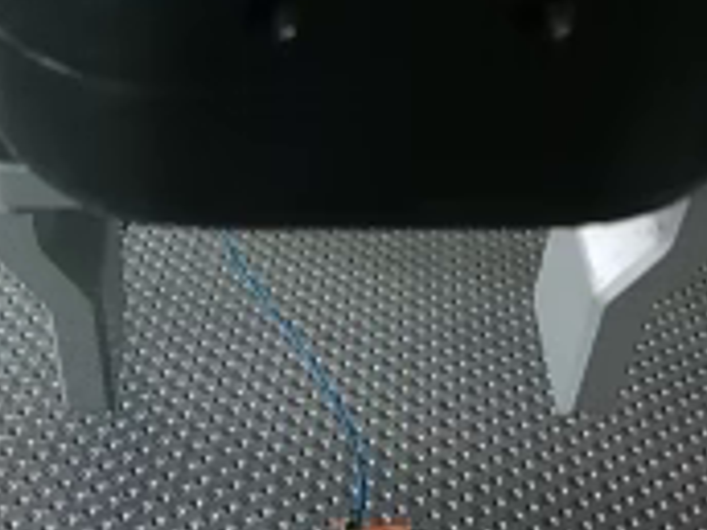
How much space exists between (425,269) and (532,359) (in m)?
0.13

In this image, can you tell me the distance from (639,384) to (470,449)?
0.16m

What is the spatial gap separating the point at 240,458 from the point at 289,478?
3.5 centimetres

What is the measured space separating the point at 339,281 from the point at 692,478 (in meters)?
0.29

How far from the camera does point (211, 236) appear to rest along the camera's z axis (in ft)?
3.22

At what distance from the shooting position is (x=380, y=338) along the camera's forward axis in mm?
896

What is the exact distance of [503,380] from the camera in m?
0.87

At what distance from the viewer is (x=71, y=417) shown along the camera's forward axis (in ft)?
2.54

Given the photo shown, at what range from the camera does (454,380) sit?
2.840ft

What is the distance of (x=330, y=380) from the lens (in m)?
0.85

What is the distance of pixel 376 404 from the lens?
32.65 inches

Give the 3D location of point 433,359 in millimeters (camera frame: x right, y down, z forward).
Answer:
(56, 67, 882)

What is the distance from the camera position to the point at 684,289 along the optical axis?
1009mm

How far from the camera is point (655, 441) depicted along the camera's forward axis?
2.744 feet

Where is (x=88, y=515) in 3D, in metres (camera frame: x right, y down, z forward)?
(-0.152, 0.144, 0.702)

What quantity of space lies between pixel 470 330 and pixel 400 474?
17.6 cm

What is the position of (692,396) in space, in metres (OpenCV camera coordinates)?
(0.233, 0.092, 0.885)

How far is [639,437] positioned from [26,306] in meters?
0.43
